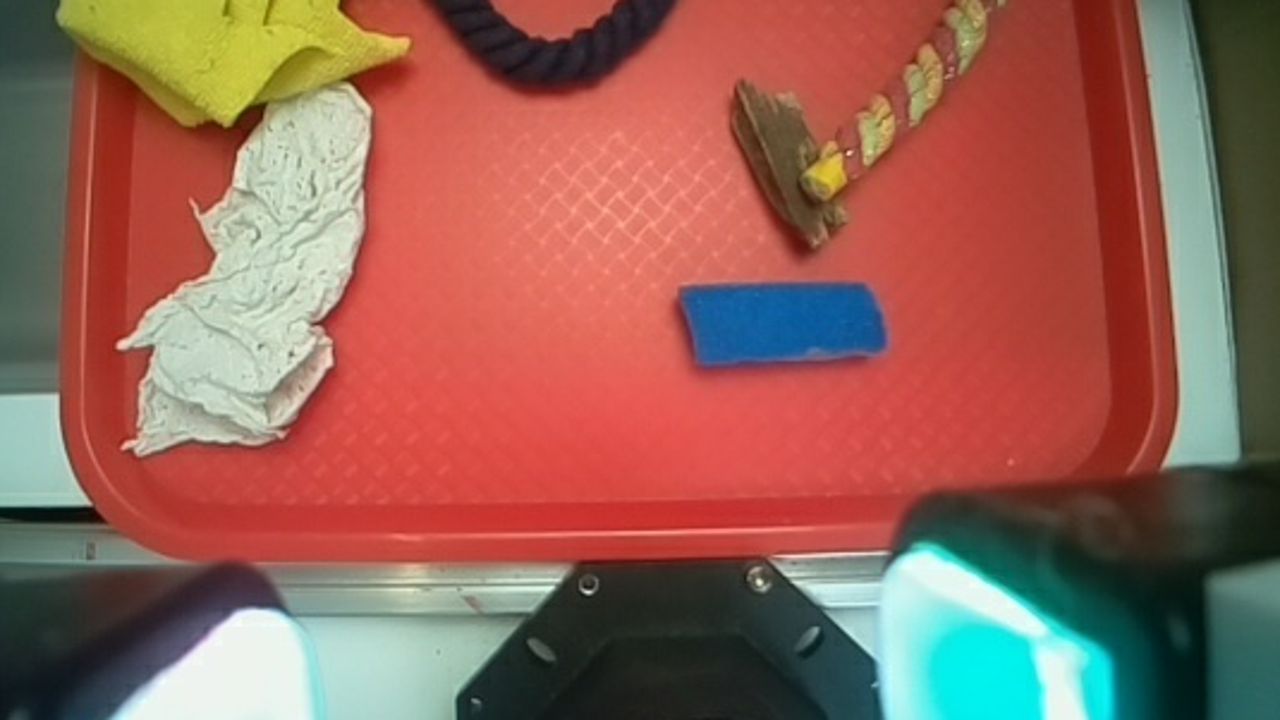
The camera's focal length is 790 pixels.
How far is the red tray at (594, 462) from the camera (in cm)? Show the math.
True size ≈ 41.6 cm
Edges: (71, 178), (1154, 154)
Size in pixels = sqrt((1154 - 71)^2 + (178 - 154)^2) = 1083 px
Distance from the camera = focal length * true size / size in pixels = 790 * 41.6 / 1083 = 30.3 cm
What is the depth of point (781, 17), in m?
0.312
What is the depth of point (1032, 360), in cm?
29.9
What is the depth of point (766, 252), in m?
0.303
